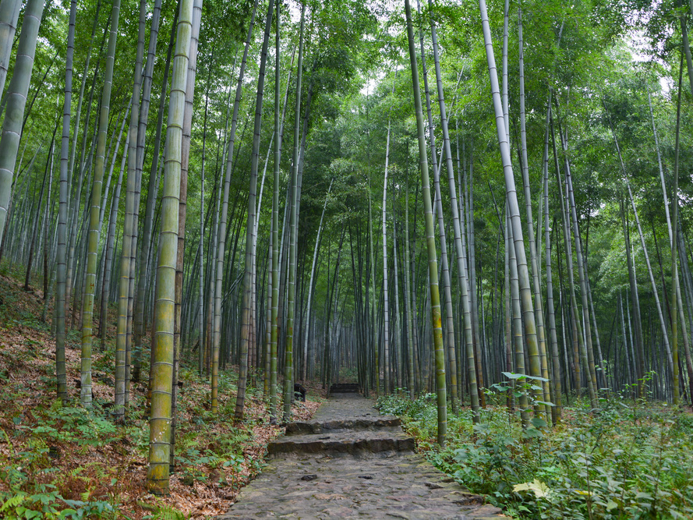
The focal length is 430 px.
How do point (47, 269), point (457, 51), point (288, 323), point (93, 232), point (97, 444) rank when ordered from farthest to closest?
point (47, 269), point (457, 51), point (288, 323), point (93, 232), point (97, 444)

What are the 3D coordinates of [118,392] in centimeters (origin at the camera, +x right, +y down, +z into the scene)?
(-181, 105, 342)

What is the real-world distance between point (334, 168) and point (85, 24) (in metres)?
4.78

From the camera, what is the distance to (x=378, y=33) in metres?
6.18

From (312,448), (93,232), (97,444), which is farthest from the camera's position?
(312,448)

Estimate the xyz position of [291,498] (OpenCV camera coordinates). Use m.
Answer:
(-0.34, 1.49, 2.71)

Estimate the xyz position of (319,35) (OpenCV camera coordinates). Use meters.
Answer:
(-0.39, -3.30, 6.39)

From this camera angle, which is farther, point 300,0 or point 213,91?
point 213,91

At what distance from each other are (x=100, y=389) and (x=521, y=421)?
395cm

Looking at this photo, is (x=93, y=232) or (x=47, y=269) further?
(x=47, y=269)

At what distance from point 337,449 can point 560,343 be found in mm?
11387

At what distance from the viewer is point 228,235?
32.4ft

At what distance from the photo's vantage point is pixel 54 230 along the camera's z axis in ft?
35.0

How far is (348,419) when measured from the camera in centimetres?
541

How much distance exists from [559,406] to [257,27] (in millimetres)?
6401

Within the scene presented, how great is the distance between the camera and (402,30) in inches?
227

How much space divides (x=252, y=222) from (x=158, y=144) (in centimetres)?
118

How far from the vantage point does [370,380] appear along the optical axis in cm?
1316

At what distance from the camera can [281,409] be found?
6.39m

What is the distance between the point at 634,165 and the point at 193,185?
29.7 feet

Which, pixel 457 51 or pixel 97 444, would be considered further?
pixel 457 51

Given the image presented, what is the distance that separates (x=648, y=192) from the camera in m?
8.87

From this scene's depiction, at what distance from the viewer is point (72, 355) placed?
538 centimetres
